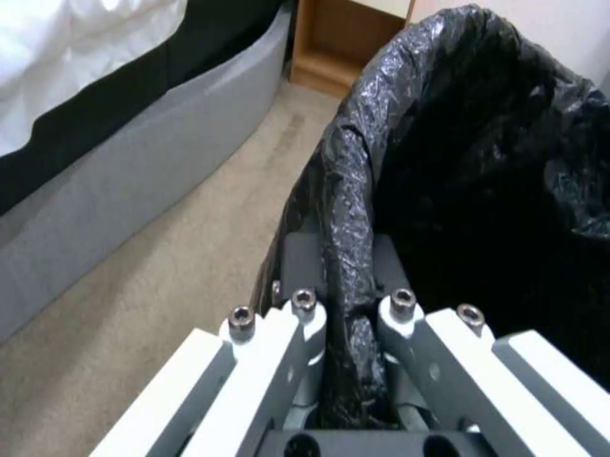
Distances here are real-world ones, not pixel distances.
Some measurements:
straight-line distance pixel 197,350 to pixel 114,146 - 547 millimetres
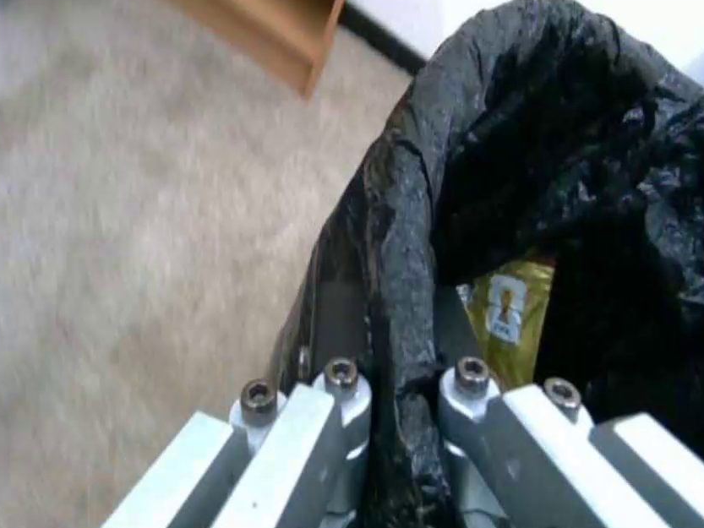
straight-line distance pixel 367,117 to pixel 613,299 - 690 millimetres
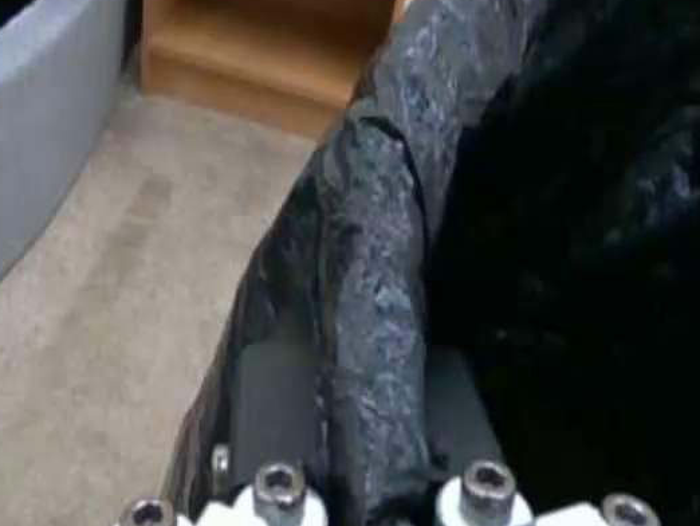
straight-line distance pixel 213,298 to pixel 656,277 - 616 millimetres
